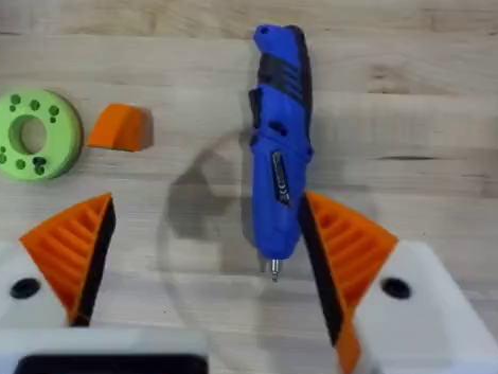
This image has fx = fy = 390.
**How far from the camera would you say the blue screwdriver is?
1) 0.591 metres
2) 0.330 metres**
2) 0.330 metres

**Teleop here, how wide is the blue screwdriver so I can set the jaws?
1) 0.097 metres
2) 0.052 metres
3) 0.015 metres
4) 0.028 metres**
2) 0.052 metres

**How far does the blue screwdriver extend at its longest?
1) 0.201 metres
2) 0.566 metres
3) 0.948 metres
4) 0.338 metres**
1) 0.201 metres

